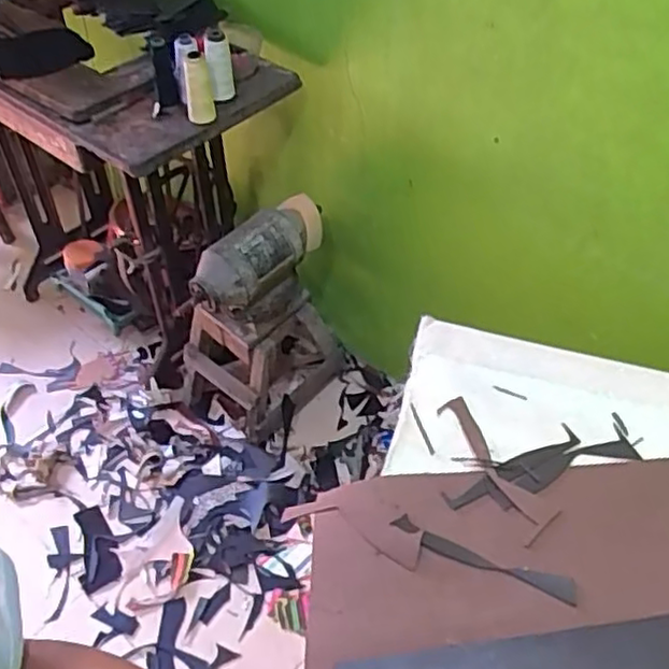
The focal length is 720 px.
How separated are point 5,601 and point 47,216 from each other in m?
1.731

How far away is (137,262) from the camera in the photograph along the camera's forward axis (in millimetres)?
1512

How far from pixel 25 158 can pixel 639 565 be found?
74.07 inches

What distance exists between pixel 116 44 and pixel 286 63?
1.073ft

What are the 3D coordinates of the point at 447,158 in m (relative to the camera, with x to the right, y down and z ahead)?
(0.205, -0.319, 1.301)

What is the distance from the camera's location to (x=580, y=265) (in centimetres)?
117.9

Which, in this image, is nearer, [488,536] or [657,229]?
[488,536]

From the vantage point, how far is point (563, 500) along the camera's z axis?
704 mm

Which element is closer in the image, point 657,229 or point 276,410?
point 657,229

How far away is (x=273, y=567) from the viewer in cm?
144.8

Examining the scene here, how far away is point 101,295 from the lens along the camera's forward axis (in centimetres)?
180.3

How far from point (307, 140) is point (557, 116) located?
0.611 meters

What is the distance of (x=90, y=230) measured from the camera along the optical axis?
203.3 centimetres

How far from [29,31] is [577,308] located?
1135mm

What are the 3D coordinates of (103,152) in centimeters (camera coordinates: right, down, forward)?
(-37.0, -29.3, 114.0)

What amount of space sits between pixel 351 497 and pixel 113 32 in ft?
3.568

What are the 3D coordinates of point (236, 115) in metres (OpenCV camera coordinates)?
(-0.179, -0.399, 1.297)

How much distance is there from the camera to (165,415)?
67.49 inches

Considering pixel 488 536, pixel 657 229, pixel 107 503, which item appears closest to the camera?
pixel 488 536

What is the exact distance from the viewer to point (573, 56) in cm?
99.6

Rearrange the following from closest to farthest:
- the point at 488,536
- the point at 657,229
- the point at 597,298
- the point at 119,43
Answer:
the point at 488,536 < the point at 657,229 < the point at 597,298 < the point at 119,43

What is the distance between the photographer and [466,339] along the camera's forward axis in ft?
2.749

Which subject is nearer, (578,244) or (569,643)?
(569,643)
